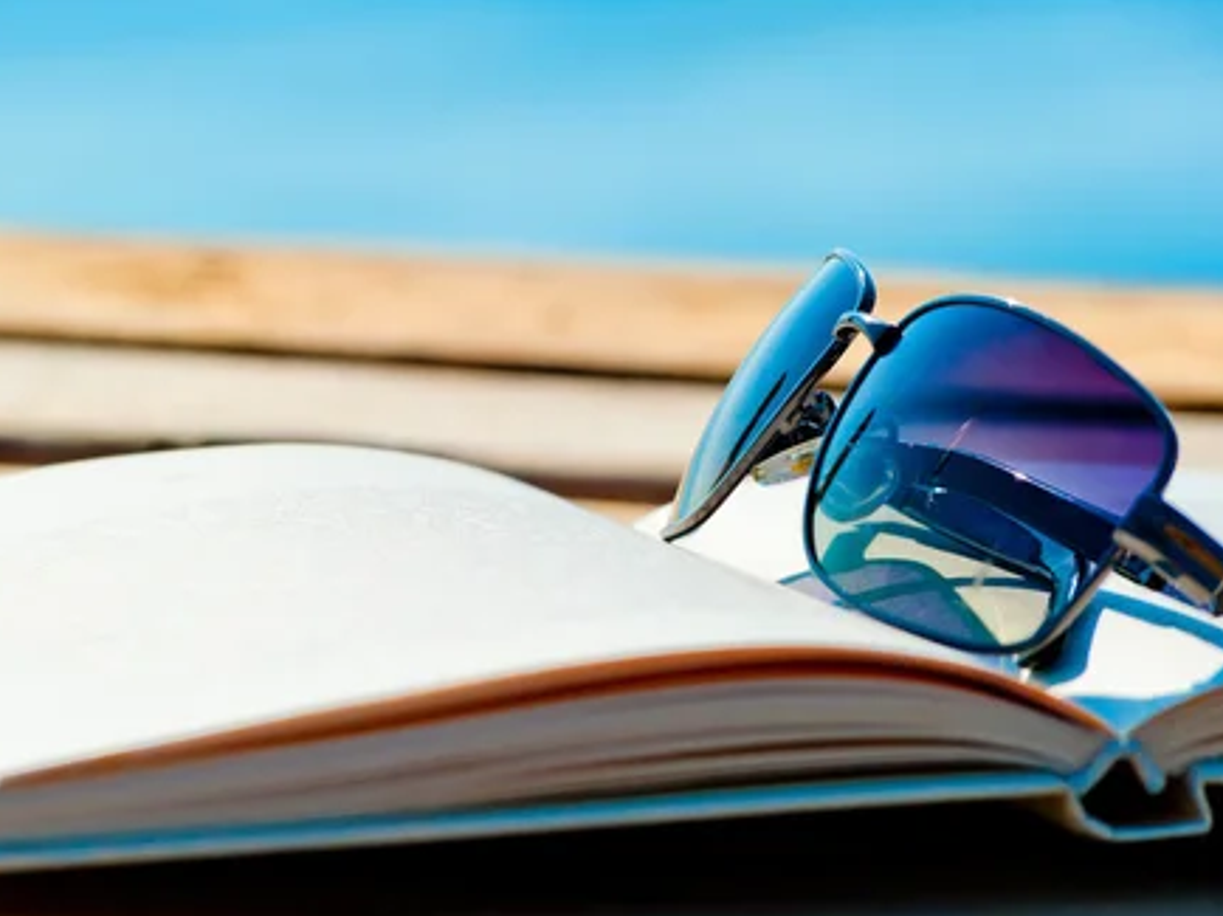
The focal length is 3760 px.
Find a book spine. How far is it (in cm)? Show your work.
Location: (1134, 799)
Edge pixels: (1046, 799), (1210, 804)
Size in the image = sqrt((1210 - 1046)**2 + (804 - 799)**2) = 164 px
True size ~ 2.1 cm
Depth = focal length * true size / size in the image = 3760 * 2.1 / 164 = 48.1 cm
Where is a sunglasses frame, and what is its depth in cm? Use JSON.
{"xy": [829, 418], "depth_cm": 57.3}
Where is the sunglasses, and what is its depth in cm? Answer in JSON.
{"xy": [959, 466], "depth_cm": 53.0}
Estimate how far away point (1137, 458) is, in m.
0.505
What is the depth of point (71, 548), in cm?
50.0
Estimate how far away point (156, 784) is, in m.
0.438
